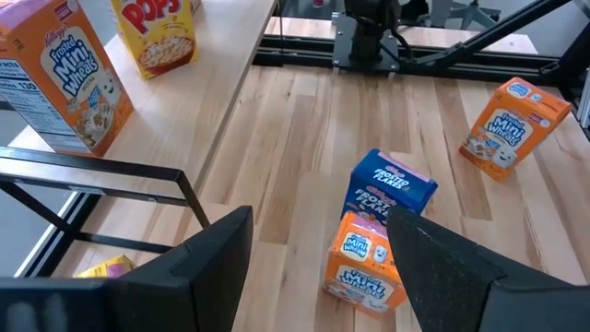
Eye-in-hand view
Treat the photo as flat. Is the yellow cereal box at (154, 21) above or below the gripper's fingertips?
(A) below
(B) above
B
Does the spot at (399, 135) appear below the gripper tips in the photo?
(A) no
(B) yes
A
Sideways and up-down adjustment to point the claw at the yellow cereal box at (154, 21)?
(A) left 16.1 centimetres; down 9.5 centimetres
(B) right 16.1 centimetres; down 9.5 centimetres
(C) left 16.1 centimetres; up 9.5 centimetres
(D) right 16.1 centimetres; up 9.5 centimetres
C
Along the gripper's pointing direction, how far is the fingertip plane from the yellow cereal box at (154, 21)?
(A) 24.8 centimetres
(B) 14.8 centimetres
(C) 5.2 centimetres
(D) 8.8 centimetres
A
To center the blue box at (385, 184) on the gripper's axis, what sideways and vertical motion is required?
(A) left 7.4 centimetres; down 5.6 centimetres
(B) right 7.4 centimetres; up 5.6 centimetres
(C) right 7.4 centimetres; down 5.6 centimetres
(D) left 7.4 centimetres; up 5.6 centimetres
C
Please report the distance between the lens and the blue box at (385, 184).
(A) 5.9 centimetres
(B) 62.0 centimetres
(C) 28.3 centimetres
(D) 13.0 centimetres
C
